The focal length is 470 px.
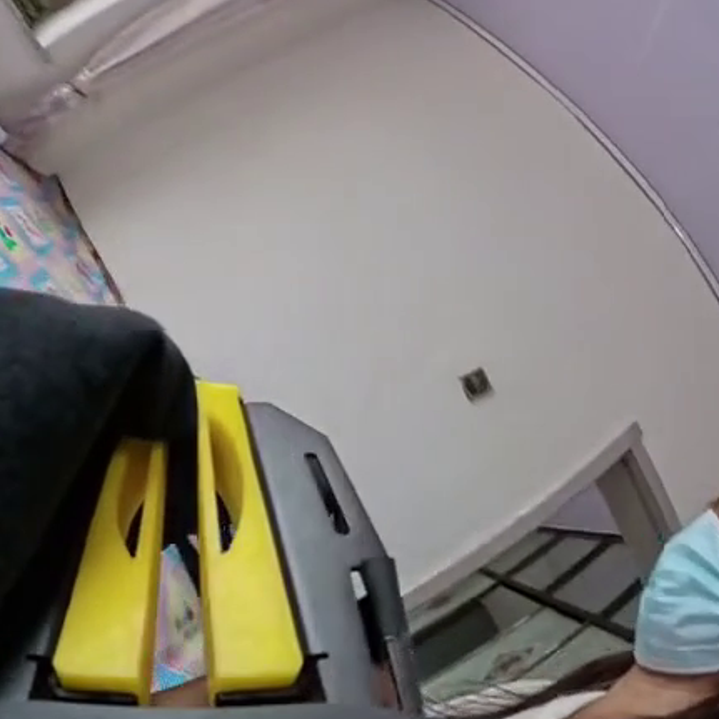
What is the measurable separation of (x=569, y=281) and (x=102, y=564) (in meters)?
2.057

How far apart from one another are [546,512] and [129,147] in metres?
2.241

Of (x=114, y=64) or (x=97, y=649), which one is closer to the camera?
(x=97, y=649)

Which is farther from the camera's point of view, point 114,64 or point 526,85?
point 526,85

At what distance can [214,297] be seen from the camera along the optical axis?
66.02 inches

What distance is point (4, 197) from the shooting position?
1.051 meters

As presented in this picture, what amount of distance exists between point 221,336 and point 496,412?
3.366 ft

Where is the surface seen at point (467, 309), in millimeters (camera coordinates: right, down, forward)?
(409, -185, 1781)

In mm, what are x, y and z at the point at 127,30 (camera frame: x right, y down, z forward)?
(-801, -1358, 1471)

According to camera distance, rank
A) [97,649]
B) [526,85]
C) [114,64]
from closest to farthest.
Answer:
[97,649] → [114,64] → [526,85]

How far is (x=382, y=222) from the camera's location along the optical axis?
183.2 cm

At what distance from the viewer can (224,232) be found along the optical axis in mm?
1750

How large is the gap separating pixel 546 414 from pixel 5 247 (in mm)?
1796

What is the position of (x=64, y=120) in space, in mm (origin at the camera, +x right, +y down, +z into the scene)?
(-1121, -1030, 1525)

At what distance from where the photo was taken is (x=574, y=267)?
74.71 inches

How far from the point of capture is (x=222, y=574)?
0.070m

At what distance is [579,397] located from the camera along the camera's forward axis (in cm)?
175.6

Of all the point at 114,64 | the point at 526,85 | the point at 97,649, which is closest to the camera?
the point at 97,649

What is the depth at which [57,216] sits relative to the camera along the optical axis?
1.544m

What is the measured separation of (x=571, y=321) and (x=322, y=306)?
0.982m

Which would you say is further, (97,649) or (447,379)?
(447,379)

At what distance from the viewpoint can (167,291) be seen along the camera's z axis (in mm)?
1667

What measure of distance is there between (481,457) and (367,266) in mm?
794
